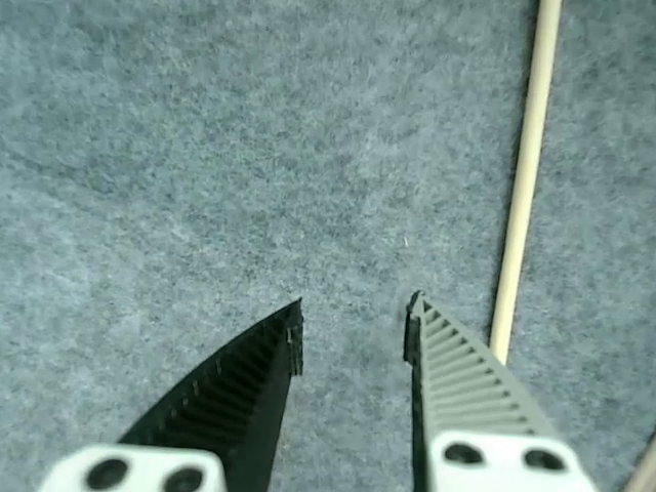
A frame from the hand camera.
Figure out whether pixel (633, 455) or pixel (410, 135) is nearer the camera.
Pretty sure it's pixel (410, 135).

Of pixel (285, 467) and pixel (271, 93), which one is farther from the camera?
It would be pixel (285, 467).

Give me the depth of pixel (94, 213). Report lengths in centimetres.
Pixel (94, 213) sits about 14 cm away.

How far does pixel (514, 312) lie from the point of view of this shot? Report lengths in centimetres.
Roughly 15 cm from the viewpoint.

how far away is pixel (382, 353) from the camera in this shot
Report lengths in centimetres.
Depth: 15 cm.

